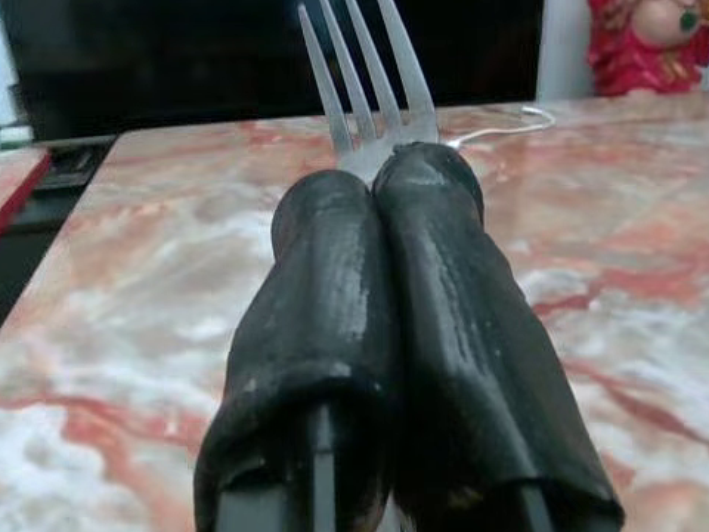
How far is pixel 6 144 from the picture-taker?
4.601ft

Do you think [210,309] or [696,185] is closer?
[210,309]

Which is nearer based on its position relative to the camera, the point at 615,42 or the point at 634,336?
the point at 634,336

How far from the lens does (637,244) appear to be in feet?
1.546

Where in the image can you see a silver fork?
(370, 53)

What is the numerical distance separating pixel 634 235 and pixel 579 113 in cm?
58.6

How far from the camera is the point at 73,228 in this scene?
1.858 ft

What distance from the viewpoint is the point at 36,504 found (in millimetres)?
259

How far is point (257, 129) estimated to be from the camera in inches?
37.39

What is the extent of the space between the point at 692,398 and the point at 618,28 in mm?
1309

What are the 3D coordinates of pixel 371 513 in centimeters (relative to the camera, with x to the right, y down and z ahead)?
(0.2, 3.1, 7.4)

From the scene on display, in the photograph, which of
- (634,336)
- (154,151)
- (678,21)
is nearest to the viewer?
(634,336)

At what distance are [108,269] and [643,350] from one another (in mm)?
391

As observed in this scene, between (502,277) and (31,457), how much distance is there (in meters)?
0.290

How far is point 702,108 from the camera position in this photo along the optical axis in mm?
1068

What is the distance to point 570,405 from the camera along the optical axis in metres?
0.075

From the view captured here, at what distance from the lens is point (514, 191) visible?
2.007ft

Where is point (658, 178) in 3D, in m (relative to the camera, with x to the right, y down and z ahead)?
(0.325, -0.094, 0.635)
